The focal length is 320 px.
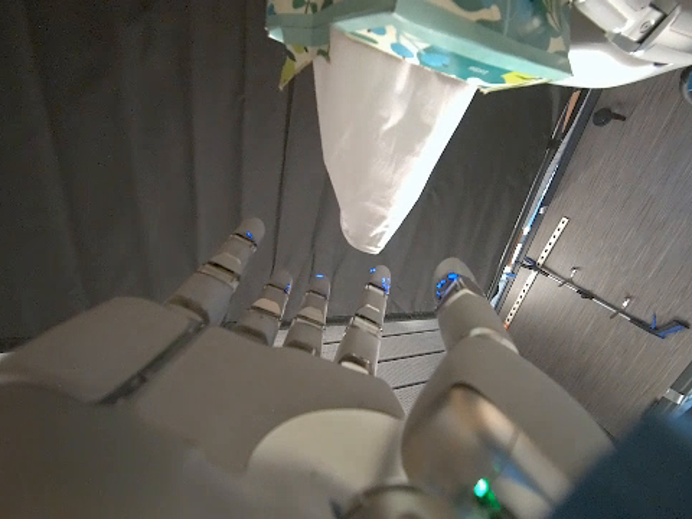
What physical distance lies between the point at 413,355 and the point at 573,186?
5.210ft

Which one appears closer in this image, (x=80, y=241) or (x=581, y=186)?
(x=80, y=241)

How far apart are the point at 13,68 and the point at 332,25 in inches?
24.33

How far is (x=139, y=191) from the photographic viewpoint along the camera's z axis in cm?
59.4

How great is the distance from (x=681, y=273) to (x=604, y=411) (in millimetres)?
778

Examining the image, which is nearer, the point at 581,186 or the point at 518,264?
the point at 581,186

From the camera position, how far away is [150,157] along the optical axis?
0.579 m

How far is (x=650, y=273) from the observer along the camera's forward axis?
62.67 inches

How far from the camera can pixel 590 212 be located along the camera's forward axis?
1849 millimetres

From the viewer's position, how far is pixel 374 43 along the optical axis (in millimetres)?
112

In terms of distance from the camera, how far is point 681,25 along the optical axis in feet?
0.475

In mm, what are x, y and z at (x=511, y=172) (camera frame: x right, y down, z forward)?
(472, -229, 926)

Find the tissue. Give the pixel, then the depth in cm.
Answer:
(379, 130), 12.7 cm

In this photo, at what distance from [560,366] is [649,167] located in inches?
43.87

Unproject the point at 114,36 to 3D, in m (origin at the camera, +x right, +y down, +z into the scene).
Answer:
(-0.348, -0.309, 0.500)

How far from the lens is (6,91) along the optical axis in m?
0.480

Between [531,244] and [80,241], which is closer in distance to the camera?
[80,241]

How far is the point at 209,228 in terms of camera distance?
66.9cm
